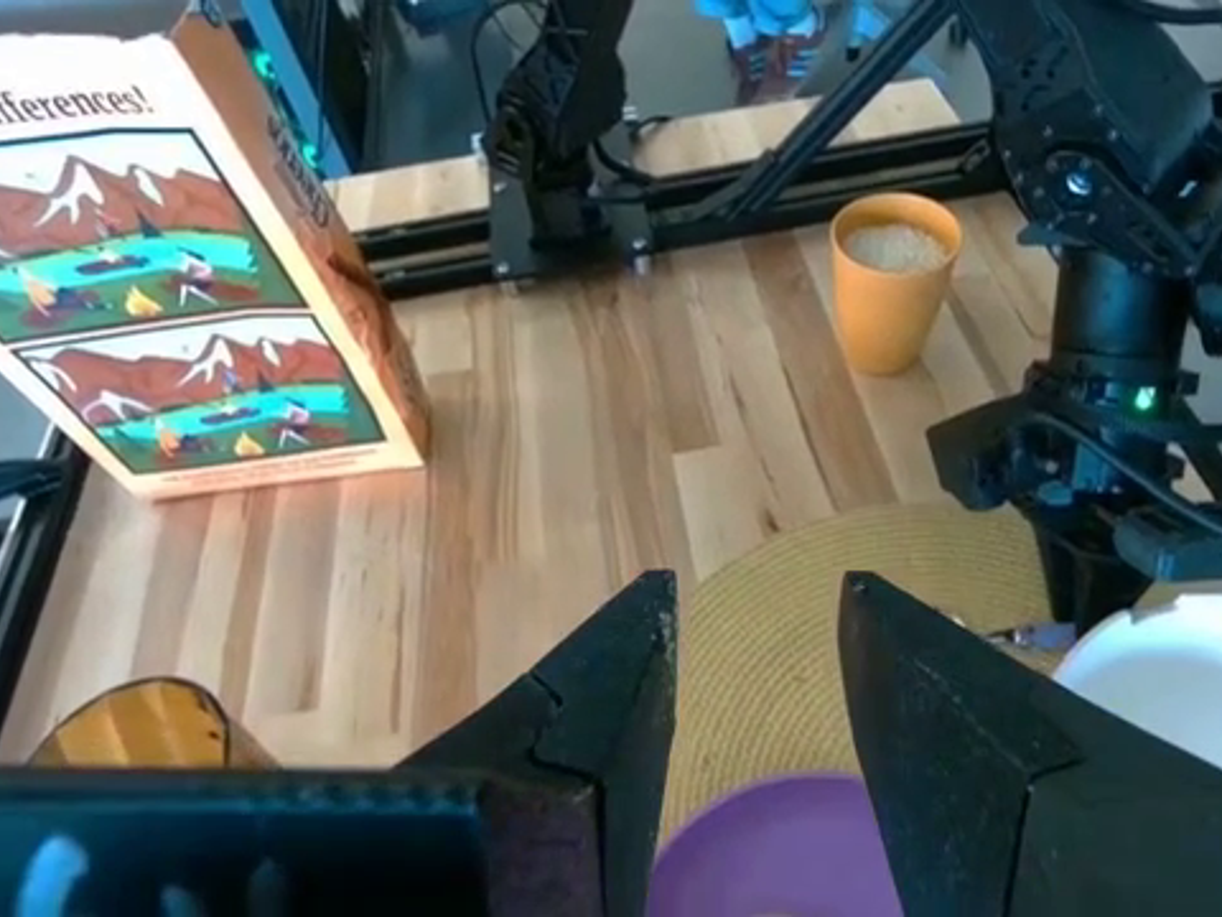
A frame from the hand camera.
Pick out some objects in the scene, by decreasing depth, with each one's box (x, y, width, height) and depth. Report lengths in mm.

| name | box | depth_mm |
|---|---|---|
| orange cup | [830, 194, 132, 180] | 526 |
| round woven placemat | [662, 504, 387, 334] | 443 |
| purple plate | [647, 774, 254, 143] | 387 |

